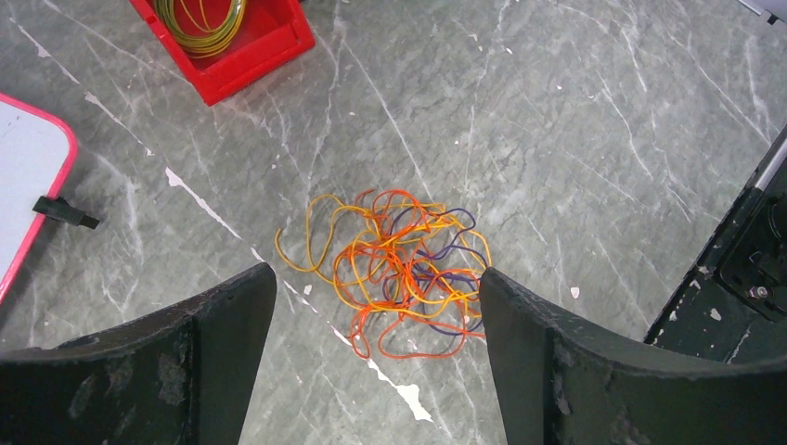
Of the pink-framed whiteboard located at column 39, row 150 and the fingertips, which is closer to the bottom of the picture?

the fingertips

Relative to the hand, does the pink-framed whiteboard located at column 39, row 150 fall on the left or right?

left

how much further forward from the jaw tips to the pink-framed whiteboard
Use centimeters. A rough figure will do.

around 16 cm

